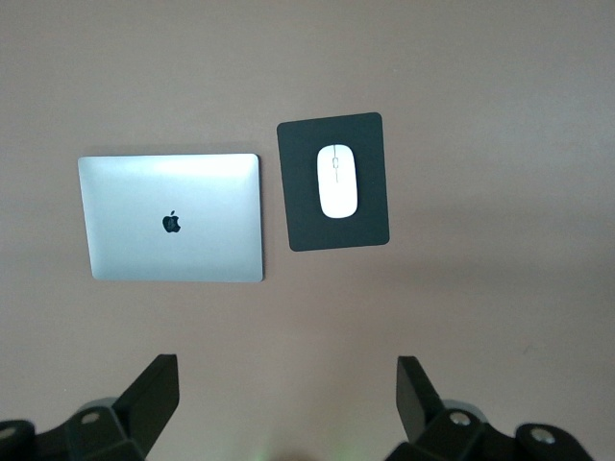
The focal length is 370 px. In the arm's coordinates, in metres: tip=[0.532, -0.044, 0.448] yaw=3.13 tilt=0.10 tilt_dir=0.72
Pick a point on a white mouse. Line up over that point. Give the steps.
White mouse: pixel (336, 158)
Spot straight below the gripper: (324, 230)
Offset right in the picture: about 0.022 m
Offset up in the picture: about 0.113 m
Picture right, in the arm's axes = (cos(yaw), sin(yaw)) = (cos(3.13), sin(3.13)) = (-1.000, 0.012)
Picture up, in the arm's axes = (-sin(yaw), cos(yaw)) = (-0.012, -1.000)
Move = offset right * picture right + offset up * picture up = 0.022 * (-1.000, 0.012) + 0.113 * (-0.012, -1.000) = (-0.023, -0.113) m
New position = tip + move = (0.532, -0.044) + (-0.023, -0.113) = (0.509, -0.157) m
Distance to move = sqrt((-0.023)^2 + (-0.113)^2) = 0.115 m
Lined up to begin with (within 0.02 m)? 0.115 >= 0.02, so no
